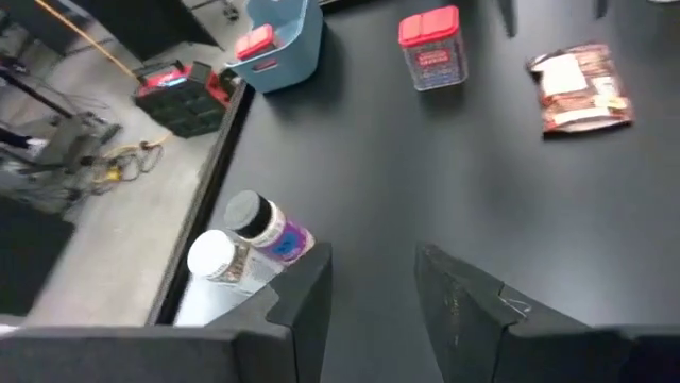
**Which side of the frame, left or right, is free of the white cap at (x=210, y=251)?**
right

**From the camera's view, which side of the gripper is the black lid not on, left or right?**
right

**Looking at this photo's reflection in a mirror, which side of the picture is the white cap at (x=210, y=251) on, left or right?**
right

